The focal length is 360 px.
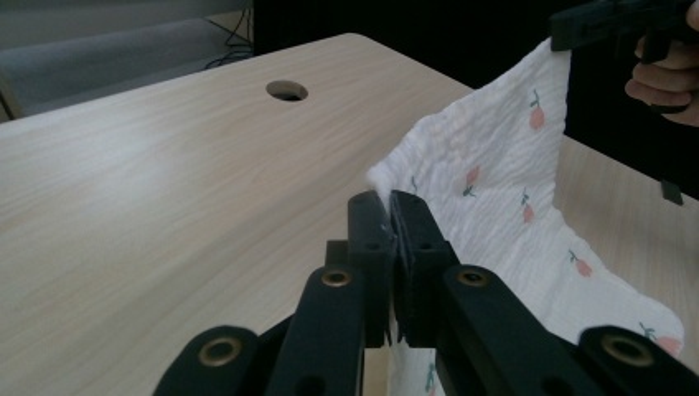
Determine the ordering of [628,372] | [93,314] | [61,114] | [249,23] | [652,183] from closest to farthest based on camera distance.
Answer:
[628,372]
[93,314]
[61,114]
[652,183]
[249,23]

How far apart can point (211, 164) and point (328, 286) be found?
0.890 feet

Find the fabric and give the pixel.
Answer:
(493, 190)

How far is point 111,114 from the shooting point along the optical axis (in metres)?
0.33

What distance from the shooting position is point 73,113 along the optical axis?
317mm

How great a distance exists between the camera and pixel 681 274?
1.090ft

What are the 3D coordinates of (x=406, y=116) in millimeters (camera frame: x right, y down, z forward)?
(69, -101, 439)

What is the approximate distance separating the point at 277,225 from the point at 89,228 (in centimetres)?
12.6

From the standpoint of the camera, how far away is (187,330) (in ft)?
0.68

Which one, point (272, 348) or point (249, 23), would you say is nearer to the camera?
point (272, 348)

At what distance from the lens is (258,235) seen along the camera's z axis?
0.872 feet

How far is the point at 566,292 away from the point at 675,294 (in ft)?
0.38

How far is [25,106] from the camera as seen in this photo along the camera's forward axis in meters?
1.20

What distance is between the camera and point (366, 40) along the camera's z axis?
58.7 cm

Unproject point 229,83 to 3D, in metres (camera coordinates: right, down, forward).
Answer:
(-0.137, -0.131, 0.407)

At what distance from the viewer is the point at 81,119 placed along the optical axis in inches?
12.37

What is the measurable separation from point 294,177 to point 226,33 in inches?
76.28

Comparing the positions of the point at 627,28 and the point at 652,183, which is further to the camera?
the point at 652,183
